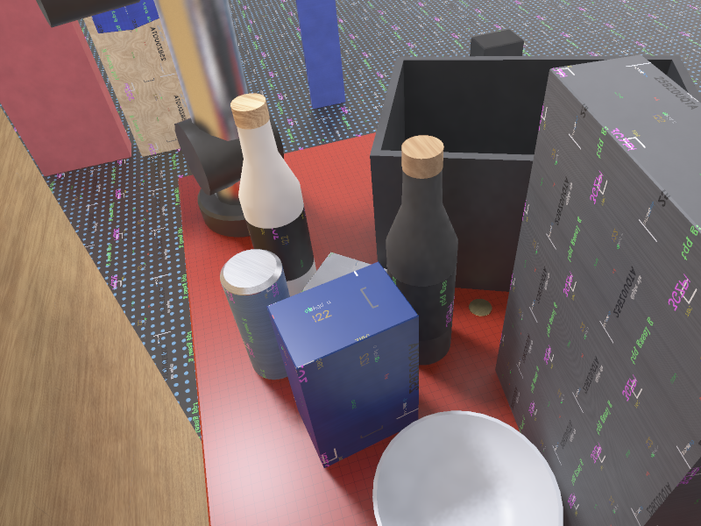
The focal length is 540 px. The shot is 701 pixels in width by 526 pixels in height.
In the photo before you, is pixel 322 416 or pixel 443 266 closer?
pixel 322 416

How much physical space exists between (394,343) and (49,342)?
0.459m

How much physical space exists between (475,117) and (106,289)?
2.100 ft

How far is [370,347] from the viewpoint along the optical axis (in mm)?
379

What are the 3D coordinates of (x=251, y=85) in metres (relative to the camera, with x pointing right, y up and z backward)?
(-0.499, 0.890, -2.716)

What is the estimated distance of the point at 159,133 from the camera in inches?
89.75

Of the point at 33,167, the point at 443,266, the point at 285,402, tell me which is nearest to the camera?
the point at 443,266

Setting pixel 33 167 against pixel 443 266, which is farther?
pixel 33 167

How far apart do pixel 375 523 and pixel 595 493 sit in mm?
174

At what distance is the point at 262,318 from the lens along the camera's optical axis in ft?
1.517

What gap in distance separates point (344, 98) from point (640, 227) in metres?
2.378

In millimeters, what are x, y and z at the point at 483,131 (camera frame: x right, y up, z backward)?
(164, 162, -668)

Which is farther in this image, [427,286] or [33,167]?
[33,167]

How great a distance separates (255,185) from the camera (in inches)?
19.40

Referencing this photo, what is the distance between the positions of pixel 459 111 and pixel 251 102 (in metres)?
0.296

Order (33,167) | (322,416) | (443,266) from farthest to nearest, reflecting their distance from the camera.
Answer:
1. (33,167)
2. (443,266)
3. (322,416)

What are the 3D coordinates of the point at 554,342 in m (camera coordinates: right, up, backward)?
(0.137, -0.053, -0.364)

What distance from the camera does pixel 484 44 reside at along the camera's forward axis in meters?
2.247

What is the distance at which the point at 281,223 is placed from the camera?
0.516 meters

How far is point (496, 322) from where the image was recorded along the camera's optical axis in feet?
1.835

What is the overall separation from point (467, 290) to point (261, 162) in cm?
26.4

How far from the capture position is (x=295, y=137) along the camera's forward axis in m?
2.340

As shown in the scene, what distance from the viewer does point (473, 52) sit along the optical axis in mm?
2320
